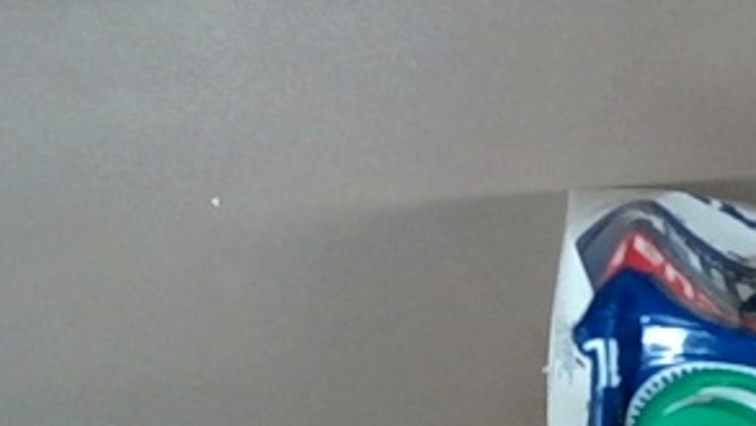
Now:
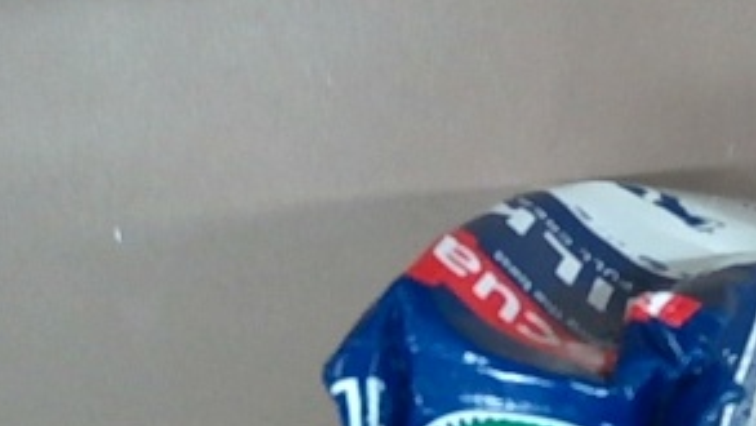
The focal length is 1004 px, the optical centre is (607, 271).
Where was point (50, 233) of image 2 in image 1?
[153, 199]
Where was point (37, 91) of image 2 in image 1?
[146, 69]
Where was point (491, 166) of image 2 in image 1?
[558, 146]
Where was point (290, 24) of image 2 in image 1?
[379, 12]
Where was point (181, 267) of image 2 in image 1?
[272, 232]
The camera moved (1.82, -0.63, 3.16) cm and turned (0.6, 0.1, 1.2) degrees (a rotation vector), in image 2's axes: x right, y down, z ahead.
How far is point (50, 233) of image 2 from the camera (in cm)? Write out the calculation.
Same point in image 1: (153, 199)
Lens distortion: small
With the camera's turn undone = (153, 199) rotated by (-0.6, -0.1, -1.2) degrees = (150, 219)
Disparity in x = 150 - 50 = 100 px
Pixels from centre = 150 - 607 = -457 px
Depth = (focal length · move right - pixels from centre · move ahead) / disparity = (1004 · 1.82 - (-457) · 3.16) / 100 = (1827.28 - (-1444.12)) / 100 = 3271.4 / 100 = 32.7 cm
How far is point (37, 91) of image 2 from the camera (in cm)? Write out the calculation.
Same point in image 1: (146, 69)
Lens distortion: small
With the camera's turn undone = (146, 69) rotated by (-0.6, -0.1, -1.2) degrees = (141, 89)
Disparity in x = 141 - 37 = 104 px
Pixels from centre = 141 - 607 = -466 px
Depth = (focal length · move right - pixels from centre · move ahead) / disparity = (1004 · 1.82 - (-466) · 3.16) / 104 = (1827.28 - (-1472.56)) / 104 = 3299.84 / 104 = 31.7 cm
